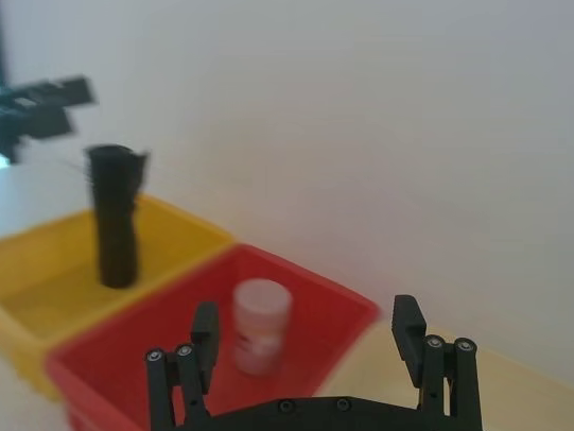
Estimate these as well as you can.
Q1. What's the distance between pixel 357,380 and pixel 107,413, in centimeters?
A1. 22.0 centimetres

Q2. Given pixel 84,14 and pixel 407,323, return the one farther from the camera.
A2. pixel 84,14

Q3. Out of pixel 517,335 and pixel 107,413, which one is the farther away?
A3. pixel 517,335

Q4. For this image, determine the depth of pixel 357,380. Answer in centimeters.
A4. 38.2 centimetres

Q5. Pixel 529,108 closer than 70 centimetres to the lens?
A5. yep

